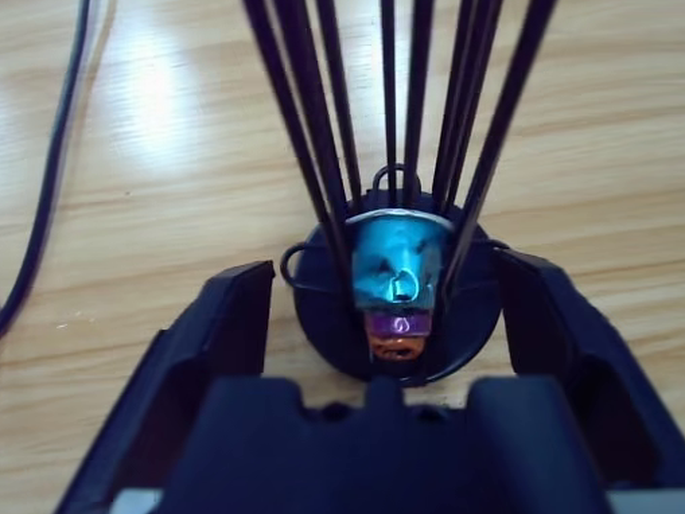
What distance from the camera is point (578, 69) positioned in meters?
0.263

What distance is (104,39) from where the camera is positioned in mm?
318

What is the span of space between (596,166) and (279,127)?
0.653ft

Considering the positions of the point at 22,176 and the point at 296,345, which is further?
the point at 22,176

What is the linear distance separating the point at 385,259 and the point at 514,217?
5.75 inches

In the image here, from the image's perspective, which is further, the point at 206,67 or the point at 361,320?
the point at 206,67

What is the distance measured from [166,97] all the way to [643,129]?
31.2 centimetres

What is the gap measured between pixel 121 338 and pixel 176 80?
17.9 cm

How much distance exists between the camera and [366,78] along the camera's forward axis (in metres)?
0.277

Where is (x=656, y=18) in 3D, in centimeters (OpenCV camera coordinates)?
(22.7, -17.4, 27.5)

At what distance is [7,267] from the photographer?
0.247m

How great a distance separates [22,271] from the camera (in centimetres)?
23.9

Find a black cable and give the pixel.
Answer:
[55,171]

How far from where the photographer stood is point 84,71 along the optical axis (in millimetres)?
306

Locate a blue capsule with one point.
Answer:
(397, 259)

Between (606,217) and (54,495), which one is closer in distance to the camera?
(54,495)

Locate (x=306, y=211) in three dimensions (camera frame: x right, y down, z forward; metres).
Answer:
(-0.021, -0.026, 0.240)

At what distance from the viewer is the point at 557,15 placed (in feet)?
0.932

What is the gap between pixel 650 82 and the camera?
0.252 metres
